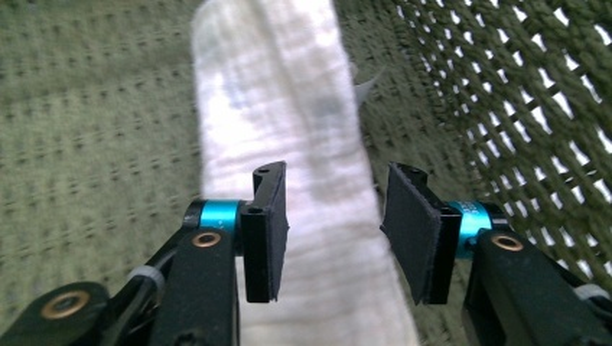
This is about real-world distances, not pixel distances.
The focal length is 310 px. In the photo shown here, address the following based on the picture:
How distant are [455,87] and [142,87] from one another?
0.171 metres

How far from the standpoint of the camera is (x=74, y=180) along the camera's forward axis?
162 mm

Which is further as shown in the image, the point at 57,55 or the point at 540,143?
the point at 57,55

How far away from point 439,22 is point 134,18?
0.177m

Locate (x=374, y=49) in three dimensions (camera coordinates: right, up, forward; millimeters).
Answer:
(41, 74, 187)

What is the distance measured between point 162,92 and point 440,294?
0.170 meters

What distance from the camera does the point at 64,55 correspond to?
0.605ft

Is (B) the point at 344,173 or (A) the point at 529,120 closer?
(A) the point at 529,120

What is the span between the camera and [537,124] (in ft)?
0.383

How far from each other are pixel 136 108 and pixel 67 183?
0.172 feet

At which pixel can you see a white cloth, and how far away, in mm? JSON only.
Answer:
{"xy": [289, 130], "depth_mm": 160}

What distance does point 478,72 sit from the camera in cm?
13.9

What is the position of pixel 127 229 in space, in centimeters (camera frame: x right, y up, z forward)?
(-8.8, -2.8, 15.4)

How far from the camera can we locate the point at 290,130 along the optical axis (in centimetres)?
16.0

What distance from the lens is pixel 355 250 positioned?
0.481 ft

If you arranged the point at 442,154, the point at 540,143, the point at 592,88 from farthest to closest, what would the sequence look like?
the point at 442,154 > the point at 540,143 > the point at 592,88

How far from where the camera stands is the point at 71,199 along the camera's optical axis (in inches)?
6.26

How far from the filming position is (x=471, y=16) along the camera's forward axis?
13.2cm
